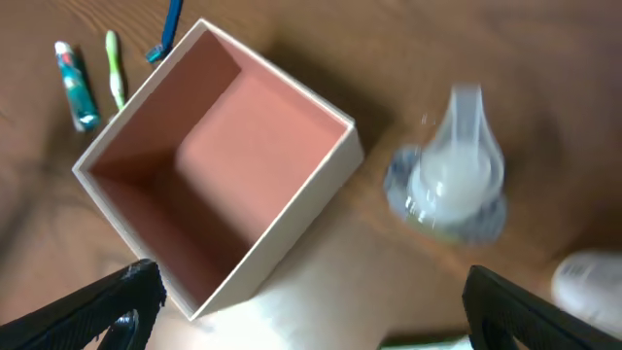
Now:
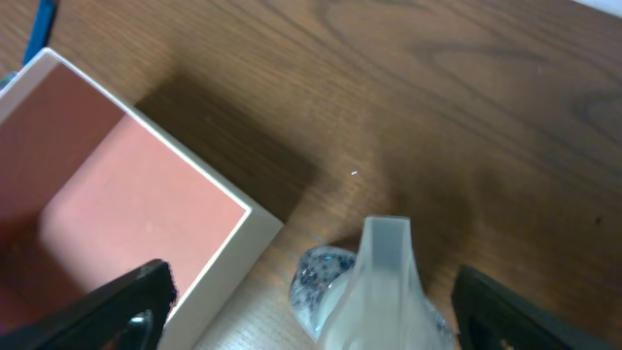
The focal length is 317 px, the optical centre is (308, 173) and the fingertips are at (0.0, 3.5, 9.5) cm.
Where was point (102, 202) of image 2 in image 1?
[222, 140]
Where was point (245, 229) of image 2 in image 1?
[346, 143]
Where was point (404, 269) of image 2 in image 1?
[476, 129]
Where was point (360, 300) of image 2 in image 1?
[447, 154]
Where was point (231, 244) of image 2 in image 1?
[337, 152]
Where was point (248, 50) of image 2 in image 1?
[336, 23]
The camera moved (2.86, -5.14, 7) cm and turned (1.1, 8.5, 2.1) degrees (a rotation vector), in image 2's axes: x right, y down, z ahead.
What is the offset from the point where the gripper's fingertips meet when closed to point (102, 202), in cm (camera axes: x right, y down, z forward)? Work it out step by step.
Match in image 1: (222, 140)
Lens distortion: small
With the camera's turn undone = (222, 140) rotated by (-1.1, -8.5, -2.1) degrees = (168, 149)
Shift in x = 168 - 102 = 66 px
Pixels from centre = 168 - 308 = -140 px
Depth = (focal length × move right - pixels from centre × move ahead) / shift = (317 × 2.86 - (-140) × 7) / 66 = (906.62 - (-980)) / 66 = 1886.62 / 66 = 28.6 cm
Right of the camera ≈ -18.8 cm
Down from the camera ≈ 2.7 cm
From the fingertips = (right, down, depth) - fingertips = (-18.8, 2.7, 28.6) - (0.0, 3.5, 9.5) = (-18.8, -0.8, 19.1) cm
Would closing now pinch that exact spot? no
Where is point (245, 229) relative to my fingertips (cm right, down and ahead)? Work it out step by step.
Match in image 1: (346, 143)
Lens distortion: small
With the camera's turn undone = (346, 143) rotated by (-1.1, -8.5, -2.1) degrees = (298, 149)
Shift in y = 149 - 229 = -80 px
Pixels from centre = 149 - 173 = -24 px
Depth = (focal length × move down - pixels from centre × move ahead) / shift = (317 × (-5.14) - (-24) × 7) / (-80) = (-1629.38 - (-168)) / (-80) = -1461.38 / (-80) = 18.3 cm
Right of the camera = (x - centre x) × depth / focal length = (245 - 308) × 18.3 / 317 = -3.6 cm
Down from the camera = (y - centre y) × depth / focal length = (229 - 173) × 18.3 / 317 = 3.2 cm
From the fingertips = (right, down, depth) - fingertips = (-3.6, 3.2, 18.3) - (0.0, 3.5, 9.5) = (-3.6, -0.3, 8.8) cm
Would closing now pinch that exact spot? no
